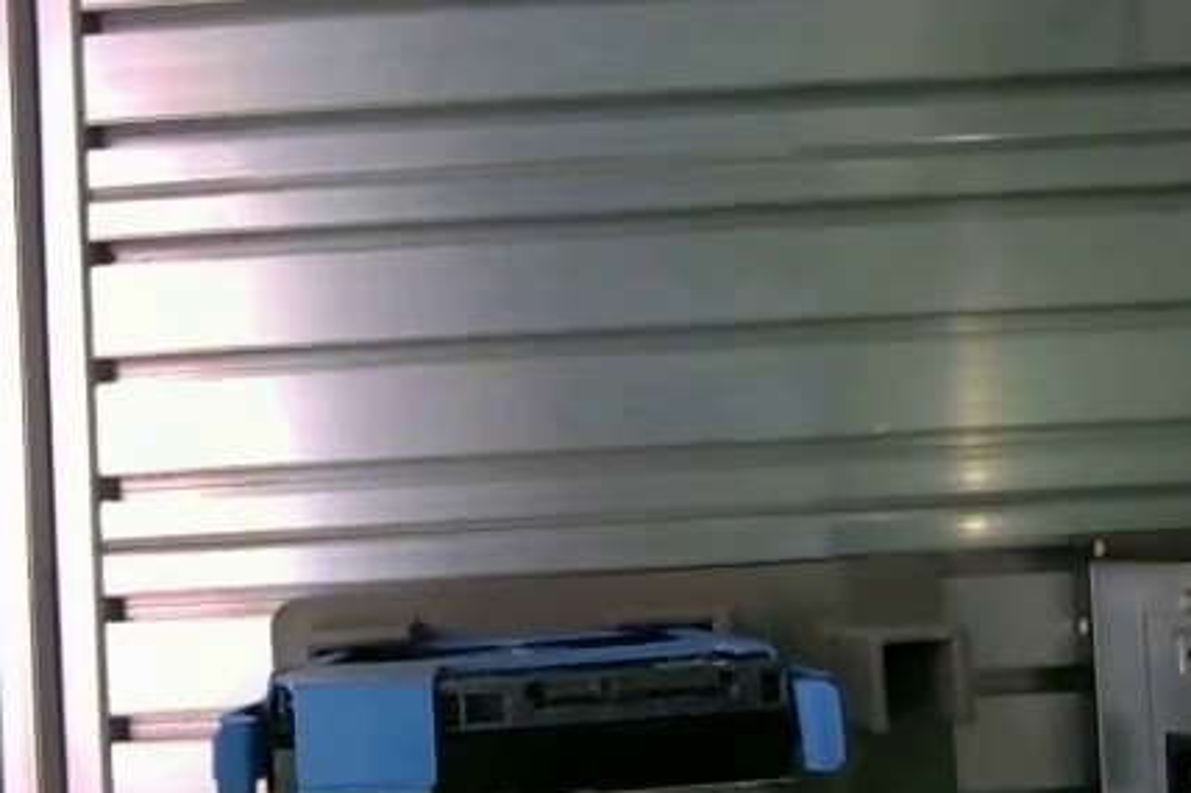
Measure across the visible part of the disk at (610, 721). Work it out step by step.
Physical span: about 11.2 cm
Edges: (217, 727), (841, 718)
Apparent span = sqrt((841 - 217)^2 + (727 - 718)^2) = 624 px
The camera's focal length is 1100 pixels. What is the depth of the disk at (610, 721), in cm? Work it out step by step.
Depth = focal length * physical span / apparent span = 1100 * 11.2 / 624 = 19.7 cm
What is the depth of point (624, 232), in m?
0.366
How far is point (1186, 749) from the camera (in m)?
0.325
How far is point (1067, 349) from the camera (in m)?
0.364
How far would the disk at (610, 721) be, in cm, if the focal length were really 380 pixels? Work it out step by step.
Depth = focal length * physical span / apparent span = 380 * 11.2 / 624 = 6.8 cm
